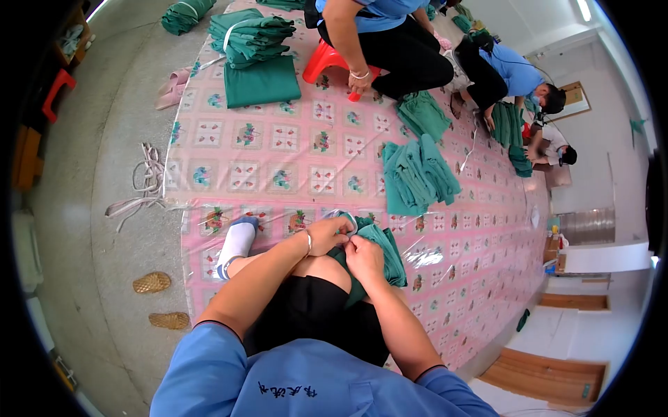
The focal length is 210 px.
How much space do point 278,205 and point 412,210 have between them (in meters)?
0.583

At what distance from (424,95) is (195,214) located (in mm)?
1192

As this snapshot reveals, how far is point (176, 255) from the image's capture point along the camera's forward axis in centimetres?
75.5

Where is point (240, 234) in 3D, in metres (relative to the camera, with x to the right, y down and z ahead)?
(-0.305, 0.099, 0.620)

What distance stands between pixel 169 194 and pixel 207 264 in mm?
277

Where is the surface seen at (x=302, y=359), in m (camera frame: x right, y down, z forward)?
(-0.046, 0.205, 0.222)

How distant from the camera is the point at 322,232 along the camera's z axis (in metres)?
0.410

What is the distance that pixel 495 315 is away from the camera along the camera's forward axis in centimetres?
139.3

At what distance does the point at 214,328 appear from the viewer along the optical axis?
0.199 meters

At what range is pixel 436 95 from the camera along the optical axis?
1193 mm

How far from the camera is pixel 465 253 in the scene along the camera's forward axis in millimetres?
1151

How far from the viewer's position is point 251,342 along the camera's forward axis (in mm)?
300

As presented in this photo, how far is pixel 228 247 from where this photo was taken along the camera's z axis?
592 millimetres

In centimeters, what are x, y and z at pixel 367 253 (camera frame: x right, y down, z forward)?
(5.9, 10.0, 41.4)

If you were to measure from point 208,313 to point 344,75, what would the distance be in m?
1.045

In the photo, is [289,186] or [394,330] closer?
[394,330]

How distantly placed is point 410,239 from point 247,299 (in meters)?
0.828

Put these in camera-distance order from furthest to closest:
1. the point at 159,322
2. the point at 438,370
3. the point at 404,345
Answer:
1. the point at 159,322
2. the point at 404,345
3. the point at 438,370

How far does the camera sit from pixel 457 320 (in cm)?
108.9

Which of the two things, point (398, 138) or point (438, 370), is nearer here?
point (438, 370)

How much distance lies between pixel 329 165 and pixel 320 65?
1.392 ft

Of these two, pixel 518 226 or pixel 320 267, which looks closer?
pixel 320 267

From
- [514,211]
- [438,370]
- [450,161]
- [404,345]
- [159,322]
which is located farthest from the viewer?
[514,211]
